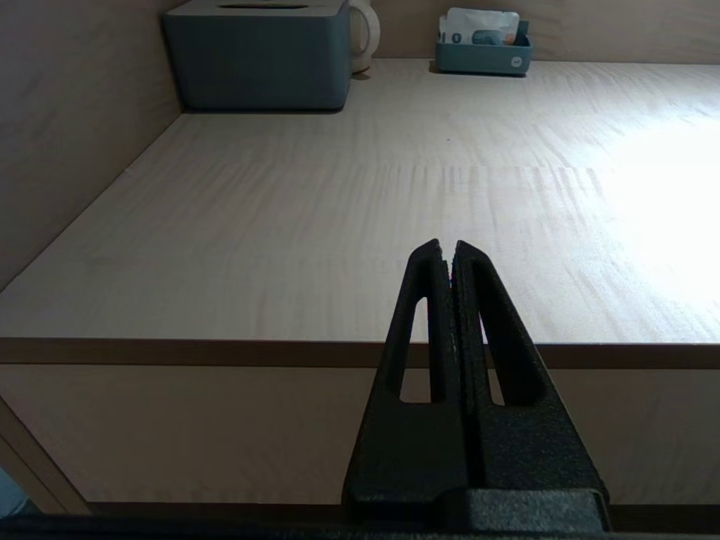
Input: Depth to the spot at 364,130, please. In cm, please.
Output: 41.9
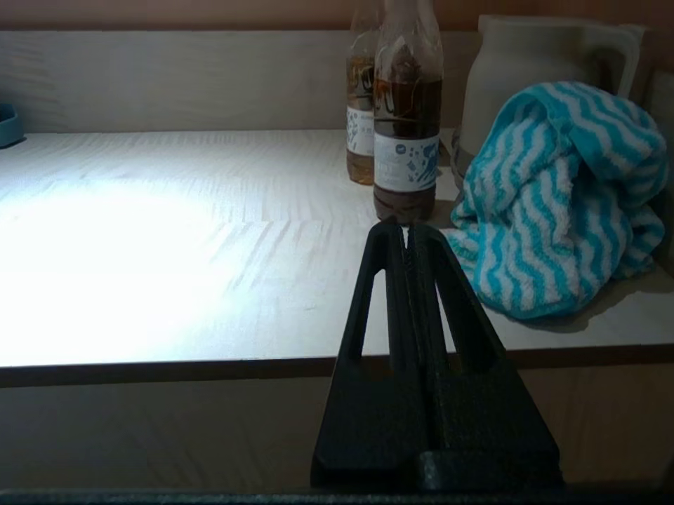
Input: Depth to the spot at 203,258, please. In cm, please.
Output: 43.2
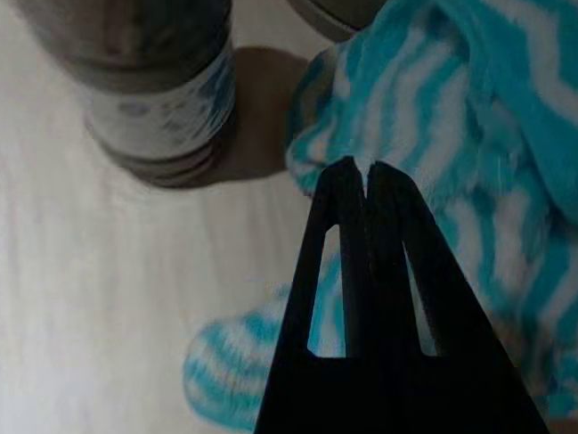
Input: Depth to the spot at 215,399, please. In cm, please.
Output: 24.0
